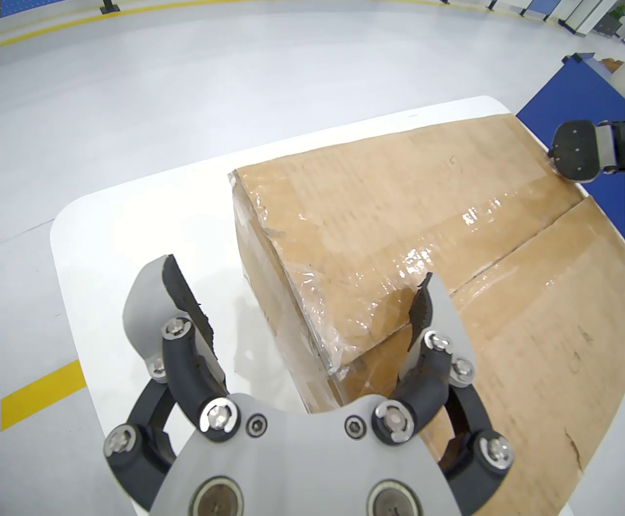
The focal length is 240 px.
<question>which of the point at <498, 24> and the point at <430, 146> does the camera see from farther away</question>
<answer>The point at <498, 24></answer>
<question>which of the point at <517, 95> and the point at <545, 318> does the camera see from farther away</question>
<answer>The point at <517, 95></answer>
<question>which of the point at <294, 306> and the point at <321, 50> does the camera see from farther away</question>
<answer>The point at <321, 50></answer>
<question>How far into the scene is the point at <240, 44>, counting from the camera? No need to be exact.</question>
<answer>1.6 metres</answer>
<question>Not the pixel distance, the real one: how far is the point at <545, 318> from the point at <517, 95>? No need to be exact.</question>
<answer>3.4 metres</answer>
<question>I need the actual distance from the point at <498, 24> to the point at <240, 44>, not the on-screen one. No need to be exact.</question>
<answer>4.3 metres</answer>
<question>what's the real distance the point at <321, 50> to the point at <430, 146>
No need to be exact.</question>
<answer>2.2 metres</answer>
